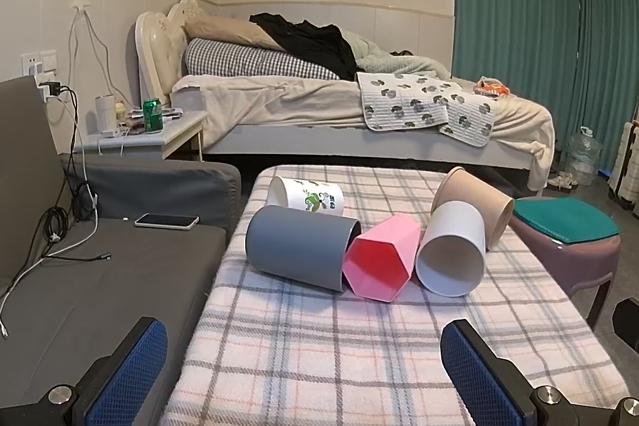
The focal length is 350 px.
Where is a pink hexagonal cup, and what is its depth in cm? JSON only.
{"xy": [383, 259], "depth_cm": 30.4}
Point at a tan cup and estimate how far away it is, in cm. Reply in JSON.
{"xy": [477, 199], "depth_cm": 38.1}
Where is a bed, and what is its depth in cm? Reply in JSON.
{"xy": [344, 102], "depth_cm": 150.2}
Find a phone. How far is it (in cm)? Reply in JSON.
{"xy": [166, 221], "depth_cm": 85.9}
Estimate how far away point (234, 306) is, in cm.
31.2
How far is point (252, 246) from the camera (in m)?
0.331
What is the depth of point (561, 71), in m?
2.599
